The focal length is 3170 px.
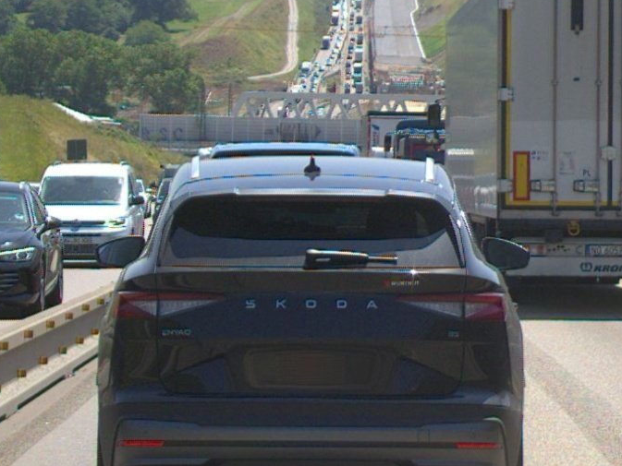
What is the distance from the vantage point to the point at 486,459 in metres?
12.5

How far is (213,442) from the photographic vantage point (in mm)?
12442

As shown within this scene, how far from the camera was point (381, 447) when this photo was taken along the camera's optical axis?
487 inches

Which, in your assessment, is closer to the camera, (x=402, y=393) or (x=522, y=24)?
(x=402, y=393)

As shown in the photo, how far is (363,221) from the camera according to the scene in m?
12.7

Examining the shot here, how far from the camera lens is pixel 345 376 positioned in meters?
12.5

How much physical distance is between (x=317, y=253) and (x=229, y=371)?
0.58 metres

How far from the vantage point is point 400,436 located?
40.4 feet

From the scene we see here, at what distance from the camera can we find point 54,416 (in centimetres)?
1966

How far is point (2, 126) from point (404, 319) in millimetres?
46465

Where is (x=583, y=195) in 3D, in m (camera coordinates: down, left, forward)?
(-0.42, -3.10, 35.94)

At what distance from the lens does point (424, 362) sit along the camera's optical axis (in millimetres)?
12451

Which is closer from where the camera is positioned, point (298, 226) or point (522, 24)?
point (298, 226)

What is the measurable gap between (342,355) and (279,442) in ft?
1.44

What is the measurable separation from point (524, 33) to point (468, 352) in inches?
929

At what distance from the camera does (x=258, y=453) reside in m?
12.4

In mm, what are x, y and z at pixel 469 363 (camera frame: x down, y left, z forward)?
(511, -622, 12487)

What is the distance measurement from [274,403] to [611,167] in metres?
23.8

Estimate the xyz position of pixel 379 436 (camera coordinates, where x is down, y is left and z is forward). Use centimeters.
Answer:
(79, -27, 1239)

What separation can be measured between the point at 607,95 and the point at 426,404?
23750 millimetres
